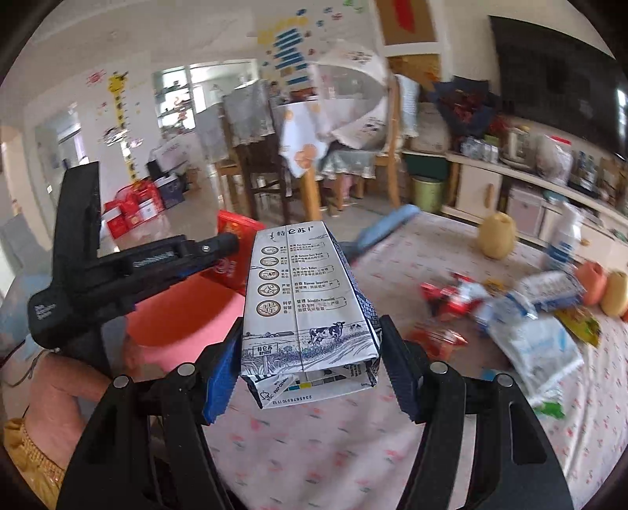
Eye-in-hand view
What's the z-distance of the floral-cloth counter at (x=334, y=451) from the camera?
Roughly 16.0 cm.
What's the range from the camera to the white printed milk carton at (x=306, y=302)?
Looks like 11.1 cm.
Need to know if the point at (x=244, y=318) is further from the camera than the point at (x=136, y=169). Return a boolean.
false
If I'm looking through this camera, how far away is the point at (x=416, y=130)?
Around 126.9 cm.
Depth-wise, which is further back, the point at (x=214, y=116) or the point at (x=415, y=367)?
The point at (x=214, y=116).
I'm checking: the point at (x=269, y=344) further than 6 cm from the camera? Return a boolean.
true
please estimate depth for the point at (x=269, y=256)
14.8 cm, roughly.
